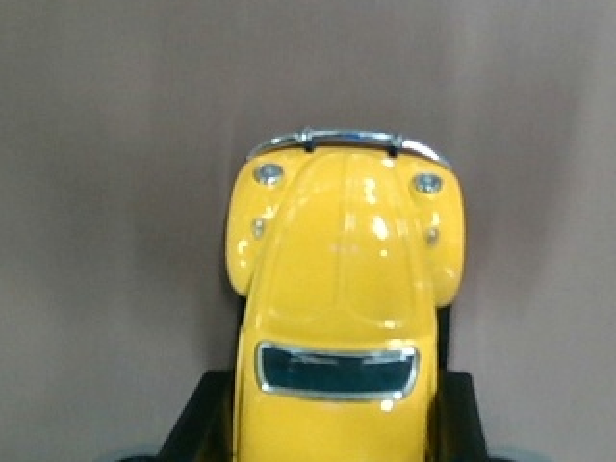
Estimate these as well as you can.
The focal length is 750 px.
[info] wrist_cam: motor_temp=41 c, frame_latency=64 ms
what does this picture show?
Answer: a shiny yellow toy car seen from above between two dark gripper fingers, over a plain greyish-brown surface.
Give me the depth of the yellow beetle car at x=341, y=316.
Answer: Roughly 0.140 m
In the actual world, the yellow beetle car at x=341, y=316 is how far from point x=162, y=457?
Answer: Roughly 0.038 m
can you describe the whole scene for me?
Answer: a glossy yellow toy car with a rounded body, a chrome bumper and a dark window is seen from above. black gripper fingers sit on either side of it near the bottom of the view. the background is a plain, slightly blurry greyish-brown surface.
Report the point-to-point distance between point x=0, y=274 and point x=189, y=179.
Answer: Roughly 0.044 m
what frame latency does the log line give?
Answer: the frame latency is 64 ms.
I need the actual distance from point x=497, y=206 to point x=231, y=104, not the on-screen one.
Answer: Roughly 0.060 m
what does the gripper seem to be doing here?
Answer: it seems to be picking up or holding a toy car.
